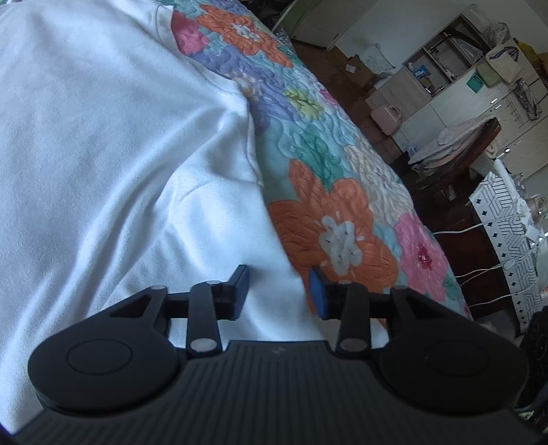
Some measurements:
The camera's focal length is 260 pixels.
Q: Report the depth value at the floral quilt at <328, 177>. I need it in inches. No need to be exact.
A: I'd estimate 12 inches.
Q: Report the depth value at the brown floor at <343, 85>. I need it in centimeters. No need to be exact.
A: It's roughly 244 centimeters from the lens.
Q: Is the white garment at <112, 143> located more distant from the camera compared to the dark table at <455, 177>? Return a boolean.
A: false
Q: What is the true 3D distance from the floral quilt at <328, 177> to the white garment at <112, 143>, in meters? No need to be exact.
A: I'd say 0.23 meters.
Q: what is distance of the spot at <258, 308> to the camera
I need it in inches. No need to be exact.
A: Approximately 5 inches.
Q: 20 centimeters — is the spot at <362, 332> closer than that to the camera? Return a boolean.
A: true
